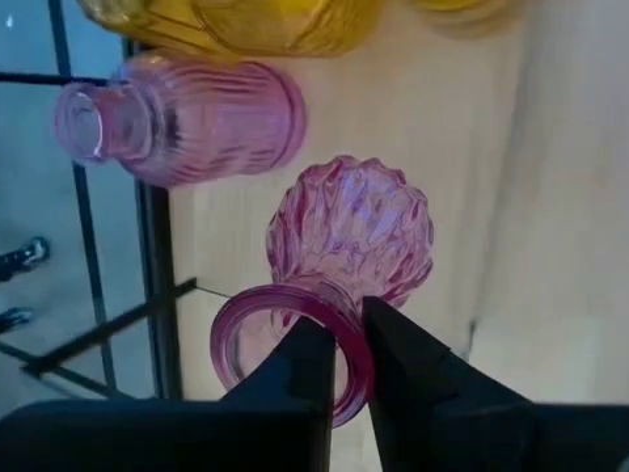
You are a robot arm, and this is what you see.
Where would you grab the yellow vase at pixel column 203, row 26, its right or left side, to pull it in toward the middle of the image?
right
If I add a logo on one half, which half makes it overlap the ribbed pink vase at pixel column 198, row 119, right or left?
left
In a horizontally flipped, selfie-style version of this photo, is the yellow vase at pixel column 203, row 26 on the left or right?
right
